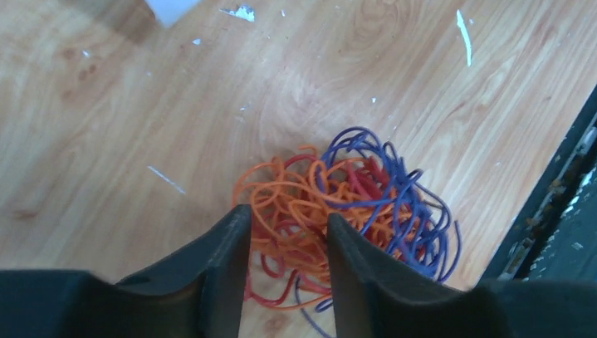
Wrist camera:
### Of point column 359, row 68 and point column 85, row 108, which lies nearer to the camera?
point column 85, row 108

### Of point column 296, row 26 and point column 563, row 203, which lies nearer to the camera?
point column 296, row 26

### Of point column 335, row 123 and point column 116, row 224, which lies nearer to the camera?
point column 116, row 224

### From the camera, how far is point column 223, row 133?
18.7cm

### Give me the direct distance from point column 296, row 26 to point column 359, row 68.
4.2cm

